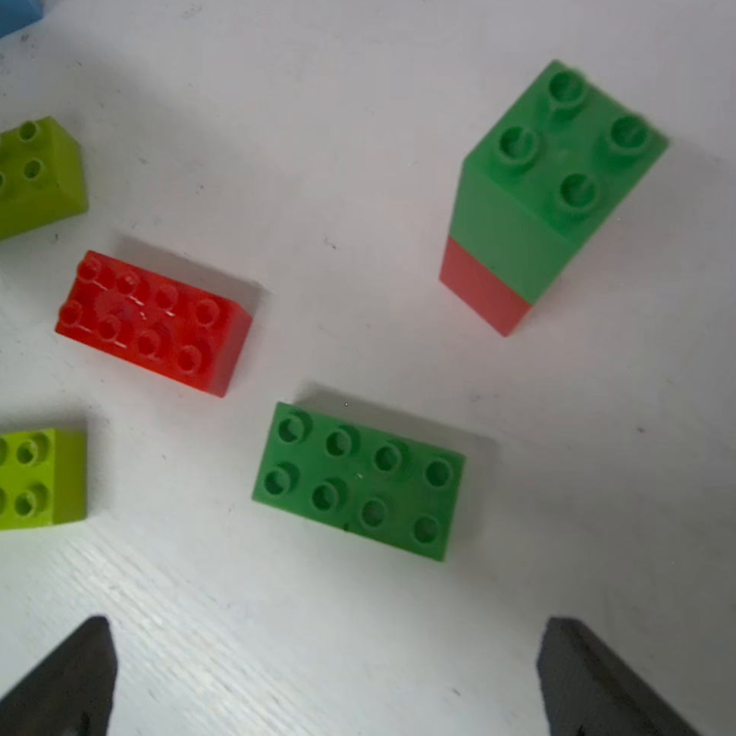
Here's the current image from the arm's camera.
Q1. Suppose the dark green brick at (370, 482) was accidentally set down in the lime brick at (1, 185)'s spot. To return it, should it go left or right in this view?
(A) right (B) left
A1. A

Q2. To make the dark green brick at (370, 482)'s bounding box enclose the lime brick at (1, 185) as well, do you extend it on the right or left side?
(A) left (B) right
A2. A

